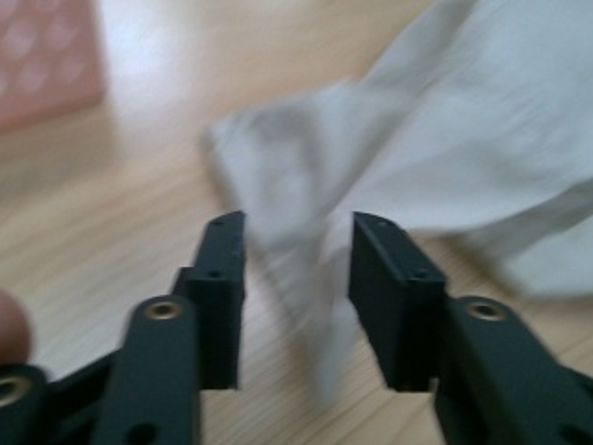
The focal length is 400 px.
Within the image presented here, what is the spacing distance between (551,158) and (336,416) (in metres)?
0.151

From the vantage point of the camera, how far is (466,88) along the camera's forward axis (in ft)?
0.645

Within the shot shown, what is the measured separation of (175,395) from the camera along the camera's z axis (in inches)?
2.03

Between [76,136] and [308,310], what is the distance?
0.121 meters

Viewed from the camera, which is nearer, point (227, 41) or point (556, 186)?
point (556, 186)

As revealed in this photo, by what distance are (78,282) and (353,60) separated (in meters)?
0.185

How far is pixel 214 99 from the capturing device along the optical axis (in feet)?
0.632

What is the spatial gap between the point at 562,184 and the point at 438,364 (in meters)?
0.151

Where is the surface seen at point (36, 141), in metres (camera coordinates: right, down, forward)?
(-0.109, -0.034, 0.159)

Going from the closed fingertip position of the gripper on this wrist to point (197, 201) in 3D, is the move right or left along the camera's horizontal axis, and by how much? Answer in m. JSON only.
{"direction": "left", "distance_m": 0.040}

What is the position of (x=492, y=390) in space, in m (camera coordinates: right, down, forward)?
(0.026, 0.023, 0.056)

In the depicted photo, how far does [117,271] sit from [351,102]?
0.135 m

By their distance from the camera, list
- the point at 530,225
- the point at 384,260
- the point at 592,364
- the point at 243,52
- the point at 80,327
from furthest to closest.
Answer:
the point at 243,52 → the point at 530,225 → the point at 592,364 → the point at 80,327 → the point at 384,260

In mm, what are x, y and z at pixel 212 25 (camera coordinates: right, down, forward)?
(-49, -113, 227)

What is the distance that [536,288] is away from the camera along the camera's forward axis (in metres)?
0.162

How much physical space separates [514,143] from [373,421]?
0.450 feet

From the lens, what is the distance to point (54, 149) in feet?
0.521

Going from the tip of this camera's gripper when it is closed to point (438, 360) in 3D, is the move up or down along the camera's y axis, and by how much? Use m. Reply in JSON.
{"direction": "down", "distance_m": 0.018}

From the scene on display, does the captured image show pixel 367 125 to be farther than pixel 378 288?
Yes

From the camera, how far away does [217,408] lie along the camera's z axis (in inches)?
4.68

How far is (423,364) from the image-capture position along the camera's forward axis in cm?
7.8

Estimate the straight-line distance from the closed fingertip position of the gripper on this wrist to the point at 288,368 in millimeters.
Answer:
43

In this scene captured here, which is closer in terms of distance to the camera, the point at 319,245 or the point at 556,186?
the point at 319,245

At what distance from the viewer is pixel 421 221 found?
0.167m

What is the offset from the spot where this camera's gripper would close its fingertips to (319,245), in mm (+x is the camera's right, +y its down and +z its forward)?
(8, 1, 42)

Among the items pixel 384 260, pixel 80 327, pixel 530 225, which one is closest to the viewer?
pixel 384 260

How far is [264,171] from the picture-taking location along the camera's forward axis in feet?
0.569
